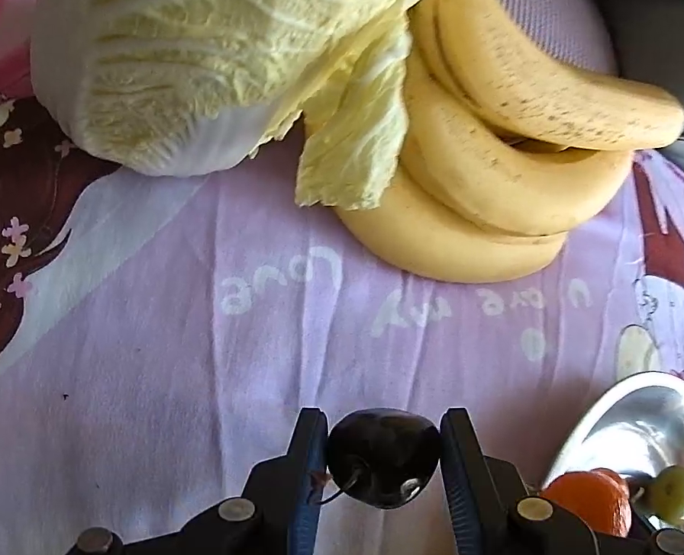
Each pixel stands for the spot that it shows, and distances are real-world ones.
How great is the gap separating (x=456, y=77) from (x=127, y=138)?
0.12 meters

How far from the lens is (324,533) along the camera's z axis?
16.5 centimetres

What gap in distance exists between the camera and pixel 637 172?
1.137 feet

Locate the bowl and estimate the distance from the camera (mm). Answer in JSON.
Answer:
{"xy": [649, 413], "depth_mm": 237}

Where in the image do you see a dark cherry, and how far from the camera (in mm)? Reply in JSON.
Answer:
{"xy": [382, 456], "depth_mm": 104}

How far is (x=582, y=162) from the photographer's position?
0.20m

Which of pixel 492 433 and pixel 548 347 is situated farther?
pixel 548 347

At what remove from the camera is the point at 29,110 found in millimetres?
171

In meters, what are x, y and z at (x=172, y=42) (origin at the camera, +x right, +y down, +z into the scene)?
(-0.040, -0.055, 0.094)

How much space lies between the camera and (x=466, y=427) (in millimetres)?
108

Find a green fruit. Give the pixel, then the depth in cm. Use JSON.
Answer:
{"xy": [677, 495], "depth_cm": 20.7}

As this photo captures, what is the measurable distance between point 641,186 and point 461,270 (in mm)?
249

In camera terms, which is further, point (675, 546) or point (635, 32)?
point (635, 32)

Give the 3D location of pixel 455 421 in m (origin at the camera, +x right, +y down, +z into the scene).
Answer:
(0.028, 0.036, 0.111)

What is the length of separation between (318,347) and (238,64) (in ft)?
0.39

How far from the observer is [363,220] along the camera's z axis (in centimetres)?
19.3

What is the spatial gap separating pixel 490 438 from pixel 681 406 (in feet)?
0.50

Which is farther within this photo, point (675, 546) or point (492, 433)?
point (492, 433)

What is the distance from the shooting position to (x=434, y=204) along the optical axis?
0.648 feet

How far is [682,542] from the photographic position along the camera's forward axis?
0.06 meters

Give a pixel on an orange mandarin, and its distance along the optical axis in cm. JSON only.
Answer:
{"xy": [592, 498], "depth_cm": 12.6}
